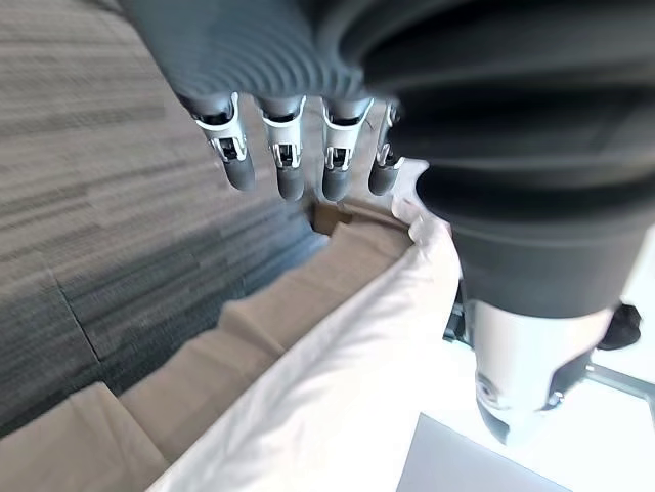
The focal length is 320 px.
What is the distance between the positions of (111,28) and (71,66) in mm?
102

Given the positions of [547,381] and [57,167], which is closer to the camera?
[547,381]

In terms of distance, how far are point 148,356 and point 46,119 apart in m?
0.547

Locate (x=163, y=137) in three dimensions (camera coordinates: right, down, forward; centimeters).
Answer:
(-36.9, -27.2, 69.1)

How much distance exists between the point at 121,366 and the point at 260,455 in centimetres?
55.2

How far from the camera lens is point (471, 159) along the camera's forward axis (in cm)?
6.1

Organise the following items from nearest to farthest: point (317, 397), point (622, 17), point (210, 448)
point (622, 17) → point (210, 448) → point (317, 397)

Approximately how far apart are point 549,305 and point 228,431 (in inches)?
16.51

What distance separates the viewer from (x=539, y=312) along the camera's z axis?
93 mm

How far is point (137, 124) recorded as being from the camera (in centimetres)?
64.3

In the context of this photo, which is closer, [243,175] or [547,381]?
[547,381]

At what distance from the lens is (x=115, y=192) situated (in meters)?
0.643

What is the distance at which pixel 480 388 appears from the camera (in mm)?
137

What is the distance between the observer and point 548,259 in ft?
0.252

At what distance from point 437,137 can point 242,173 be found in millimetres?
113

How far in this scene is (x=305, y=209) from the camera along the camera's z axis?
1.175 meters

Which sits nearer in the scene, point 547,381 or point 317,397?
point 547,381

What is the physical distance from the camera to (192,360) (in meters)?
0.530

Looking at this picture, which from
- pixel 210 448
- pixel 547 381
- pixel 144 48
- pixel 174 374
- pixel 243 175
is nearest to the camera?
pixel 547 381

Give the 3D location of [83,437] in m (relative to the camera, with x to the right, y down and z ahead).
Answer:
(-0.319, 0.219, 0.404)

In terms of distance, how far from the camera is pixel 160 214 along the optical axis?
2.396 feet

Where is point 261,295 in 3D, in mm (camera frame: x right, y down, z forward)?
(-157, 68, 686)

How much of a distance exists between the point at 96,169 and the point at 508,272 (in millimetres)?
742
